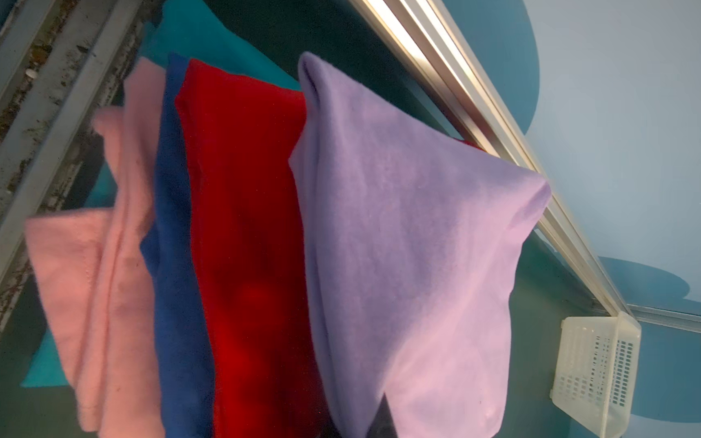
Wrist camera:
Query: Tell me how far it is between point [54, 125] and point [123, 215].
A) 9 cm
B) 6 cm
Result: B) 6 cm
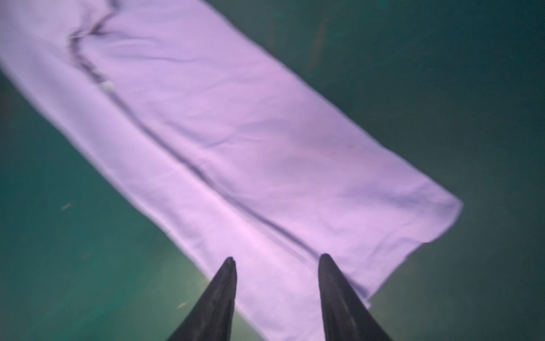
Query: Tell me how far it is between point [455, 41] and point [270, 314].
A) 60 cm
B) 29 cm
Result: B) 29 cm
